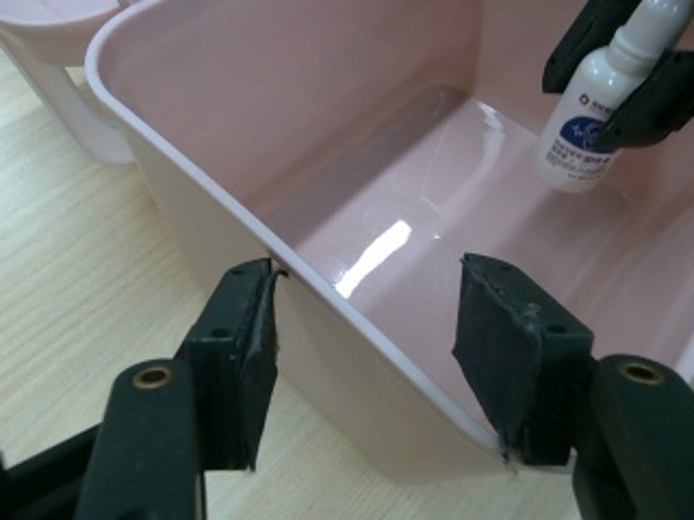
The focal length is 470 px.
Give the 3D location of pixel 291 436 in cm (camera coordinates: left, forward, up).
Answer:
(2.3, 19.7, -7.5)

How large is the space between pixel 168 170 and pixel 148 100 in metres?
0.052

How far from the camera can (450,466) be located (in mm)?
95

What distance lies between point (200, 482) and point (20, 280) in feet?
0.742

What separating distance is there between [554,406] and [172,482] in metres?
0.054

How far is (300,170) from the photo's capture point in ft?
0.821

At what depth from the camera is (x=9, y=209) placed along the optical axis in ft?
0.798

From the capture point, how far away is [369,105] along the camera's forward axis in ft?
0.857

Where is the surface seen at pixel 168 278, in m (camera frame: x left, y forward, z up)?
(0.088, 0.230, -0.009)

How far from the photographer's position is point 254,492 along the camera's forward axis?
0.186 metres

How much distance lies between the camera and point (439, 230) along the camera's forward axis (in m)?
0.250

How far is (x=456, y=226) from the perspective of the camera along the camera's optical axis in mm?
252

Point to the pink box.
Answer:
(198, 217)

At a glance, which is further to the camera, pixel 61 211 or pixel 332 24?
pixel 61 211

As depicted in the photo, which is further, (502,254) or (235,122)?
(502,254)

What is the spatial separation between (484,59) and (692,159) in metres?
0.122

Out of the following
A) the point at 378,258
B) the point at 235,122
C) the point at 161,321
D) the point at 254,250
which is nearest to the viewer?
the point at 254,250

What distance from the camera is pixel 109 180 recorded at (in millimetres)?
256
